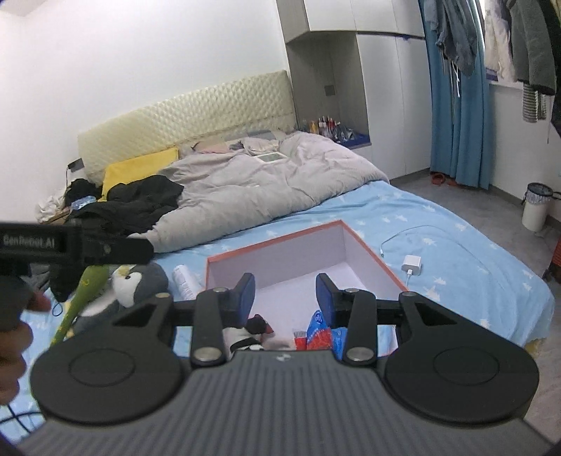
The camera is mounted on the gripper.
Which of the white charger near [412, 268] or the spot at [266, 18] is the shorter distance from the camera? -> The white charger near [412, 268]
how far the white charger near [412, 268] from the spot at [428, 37]
Give it in feet. Say it as you would aloud. -> Seven feet
Estimate the true distance between the spot at [289, 84] and the spot at [398, 55]. Give it in feet. Say it as you would aloud. -> Three feet
Estimate the distance from the camera to the spot at [289, 84]. Give it in feet. Say it as you would aloud. -> Six feet
From the camera, how far is the spot at [428, 37]? Give it in feet. Say it as you would aloud. -> Five feet
What's the straight distance from the spot at [140, 156] over to the spot at [380, 216]? Give it in feet. Say it as you would aloud. -> Six feet
Are the camera and the spot at [398, 55] more than 10 feet apart? -> No
